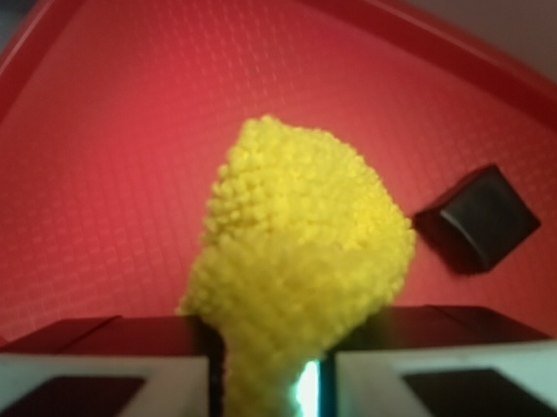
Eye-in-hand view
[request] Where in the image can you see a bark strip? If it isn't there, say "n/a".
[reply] n/a
[request] Give the pixel coordinates of a black block. If it isn't there, say "n/a".
[reply] (x=478, y=217)
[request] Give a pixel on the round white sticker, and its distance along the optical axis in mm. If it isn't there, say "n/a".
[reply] n/a
